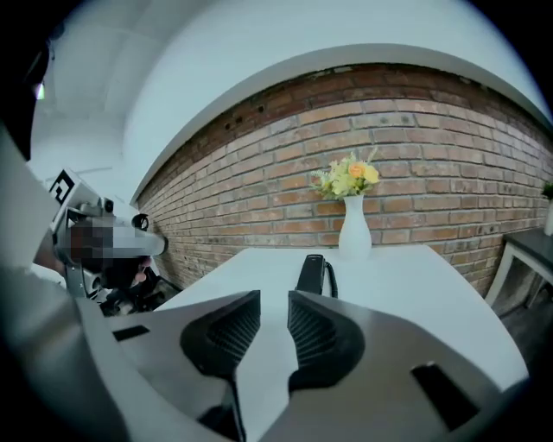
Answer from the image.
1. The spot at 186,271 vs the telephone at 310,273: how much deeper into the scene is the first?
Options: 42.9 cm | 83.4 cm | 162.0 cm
83.4 cm
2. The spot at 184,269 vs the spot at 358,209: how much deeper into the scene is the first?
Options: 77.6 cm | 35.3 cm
77.6 cm
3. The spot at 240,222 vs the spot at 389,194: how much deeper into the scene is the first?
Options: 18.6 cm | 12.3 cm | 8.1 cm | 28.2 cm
28.2 cm
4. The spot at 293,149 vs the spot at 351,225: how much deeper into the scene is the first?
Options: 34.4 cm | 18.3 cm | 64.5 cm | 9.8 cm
9.8 cm
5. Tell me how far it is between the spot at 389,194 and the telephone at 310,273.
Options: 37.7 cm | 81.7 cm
37.7 cm
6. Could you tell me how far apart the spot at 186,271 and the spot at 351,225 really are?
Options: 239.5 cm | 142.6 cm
142.6 cm
